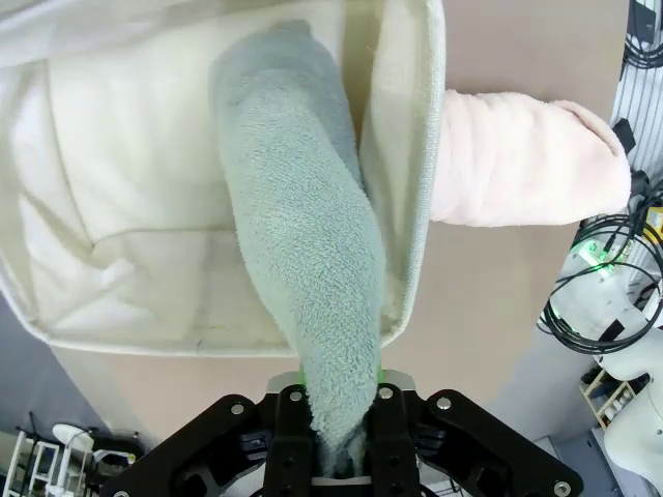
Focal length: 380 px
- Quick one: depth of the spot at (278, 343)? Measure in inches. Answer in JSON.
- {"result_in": 9.3}
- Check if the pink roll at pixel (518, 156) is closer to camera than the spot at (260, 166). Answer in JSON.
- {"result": false}
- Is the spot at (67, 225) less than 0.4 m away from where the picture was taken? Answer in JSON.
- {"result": true}
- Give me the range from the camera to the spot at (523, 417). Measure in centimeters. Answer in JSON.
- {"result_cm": 284.7}
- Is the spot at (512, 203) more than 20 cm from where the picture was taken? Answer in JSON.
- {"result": true}
